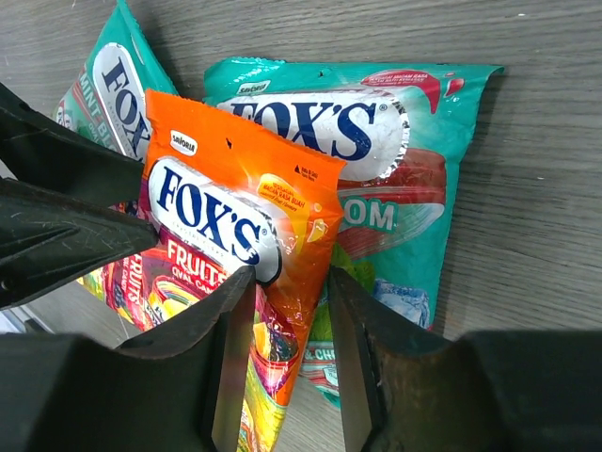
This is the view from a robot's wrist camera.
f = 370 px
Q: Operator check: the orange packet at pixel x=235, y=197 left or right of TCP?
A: Easy: left.
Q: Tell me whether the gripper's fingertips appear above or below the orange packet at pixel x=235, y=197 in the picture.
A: In the picture, the gripper's fingertips are below the orange packet at pixel x=235, y=197.
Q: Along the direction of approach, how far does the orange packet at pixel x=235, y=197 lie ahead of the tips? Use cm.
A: Looks like 2.2 centimetres.
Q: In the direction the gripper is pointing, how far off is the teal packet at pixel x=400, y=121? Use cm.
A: 2.4 centimetres.
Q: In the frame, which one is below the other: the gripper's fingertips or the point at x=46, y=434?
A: The point at x=46, y=434 appears below the gripper's fingertips in the frame.
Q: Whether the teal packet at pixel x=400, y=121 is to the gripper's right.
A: yes
